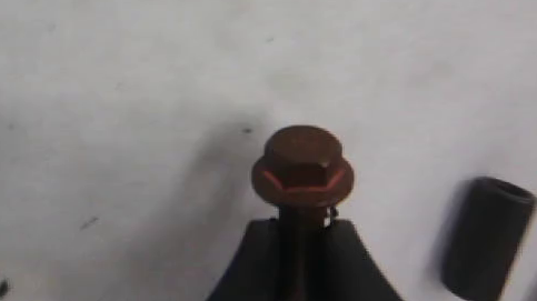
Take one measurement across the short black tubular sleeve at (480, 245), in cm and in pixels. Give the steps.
Actual size ≈ 3.9 cm
Endpoints: (459, 298), (507, 182)
Size in pixels = √((507 - 459)² + (298 - 182)²) = 126 px
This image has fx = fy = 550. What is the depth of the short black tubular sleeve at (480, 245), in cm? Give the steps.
Depth = focal length × actual size / size in pixels = 550 × 3.9 / 126 = 17.0 cm
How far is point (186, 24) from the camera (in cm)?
12.0
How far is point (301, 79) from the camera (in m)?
0.138
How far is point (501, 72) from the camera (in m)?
0.168
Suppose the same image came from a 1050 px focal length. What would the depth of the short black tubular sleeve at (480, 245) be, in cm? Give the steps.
Depth = focal length × actual size / size in pixels = 1050 × 3.9 / 126 = 32.5 cm
